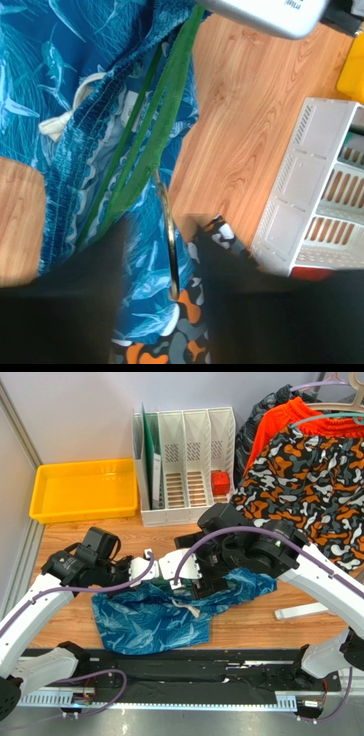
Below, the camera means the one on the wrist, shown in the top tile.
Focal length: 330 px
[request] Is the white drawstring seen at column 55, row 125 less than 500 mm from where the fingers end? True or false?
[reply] True.
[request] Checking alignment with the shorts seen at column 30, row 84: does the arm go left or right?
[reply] left
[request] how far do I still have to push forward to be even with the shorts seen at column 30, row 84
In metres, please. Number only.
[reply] 0.194
